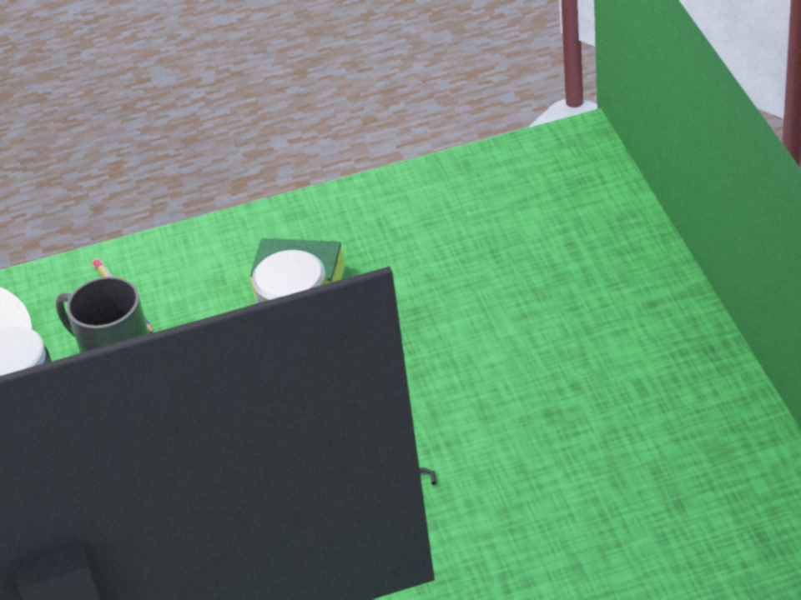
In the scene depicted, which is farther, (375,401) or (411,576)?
(411,576)

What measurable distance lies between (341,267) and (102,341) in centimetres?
28.6

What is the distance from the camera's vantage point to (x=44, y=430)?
1.386 meters

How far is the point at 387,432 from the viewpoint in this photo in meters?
1.498

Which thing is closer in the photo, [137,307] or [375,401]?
[375,401]

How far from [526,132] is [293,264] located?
41.2cm

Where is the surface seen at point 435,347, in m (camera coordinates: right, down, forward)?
(0.036, 0.049, 1.980)

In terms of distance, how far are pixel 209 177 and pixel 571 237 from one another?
5.458 ft

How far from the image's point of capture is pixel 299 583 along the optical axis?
5.219 feet

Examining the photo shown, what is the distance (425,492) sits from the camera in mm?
1843

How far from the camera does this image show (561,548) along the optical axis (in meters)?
1.778

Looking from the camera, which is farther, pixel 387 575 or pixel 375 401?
pixel 387 575

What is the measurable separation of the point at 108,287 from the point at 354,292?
2.099 ft

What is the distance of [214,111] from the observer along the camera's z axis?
378.3 centimetres

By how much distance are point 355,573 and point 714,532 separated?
14.68 inches

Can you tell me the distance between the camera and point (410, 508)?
156.9 centimetres

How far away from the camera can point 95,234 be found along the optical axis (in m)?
3.554

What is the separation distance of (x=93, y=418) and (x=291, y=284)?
53.8 centimetres

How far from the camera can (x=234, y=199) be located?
3587 mm

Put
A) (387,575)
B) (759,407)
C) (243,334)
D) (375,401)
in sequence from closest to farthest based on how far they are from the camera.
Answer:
(243,334) < (375,401) < (387,575) < (759,407)

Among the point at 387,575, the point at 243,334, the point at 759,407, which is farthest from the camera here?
the point at 759,407

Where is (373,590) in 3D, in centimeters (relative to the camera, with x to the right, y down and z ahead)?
(-2.3, 24.8, 162.7)

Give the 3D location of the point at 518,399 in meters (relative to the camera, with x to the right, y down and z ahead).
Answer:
(0.119, 0.100, 1.917)
